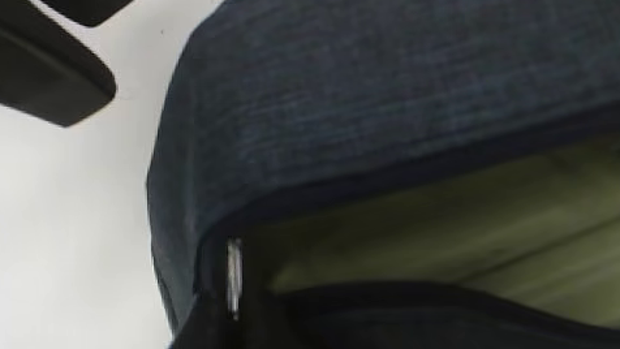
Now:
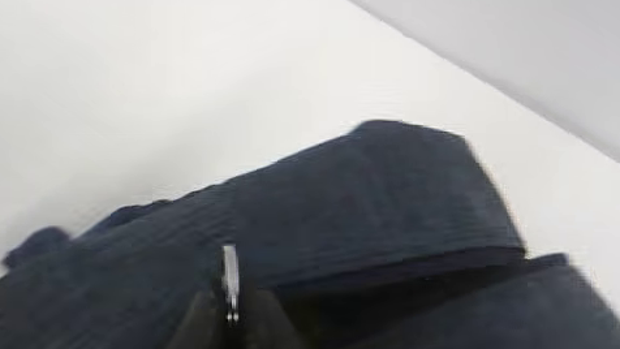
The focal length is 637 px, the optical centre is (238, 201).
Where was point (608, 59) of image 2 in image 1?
out of view
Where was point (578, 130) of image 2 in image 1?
out of view
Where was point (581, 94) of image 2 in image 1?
out of view
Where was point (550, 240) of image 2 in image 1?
out of view
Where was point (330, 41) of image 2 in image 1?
out of view
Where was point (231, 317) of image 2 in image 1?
on the gripper
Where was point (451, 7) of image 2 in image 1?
out of view
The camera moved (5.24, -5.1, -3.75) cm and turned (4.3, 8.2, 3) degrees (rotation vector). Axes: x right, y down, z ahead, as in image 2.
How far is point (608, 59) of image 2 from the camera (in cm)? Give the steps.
Match in image 1: out of view, so can't triangulate
Depth by eye ≈ 45.8 cm
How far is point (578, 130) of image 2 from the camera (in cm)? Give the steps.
Match in image 1: out of view, so can't triangulate
Depth by eye ≈ 50.5 cm
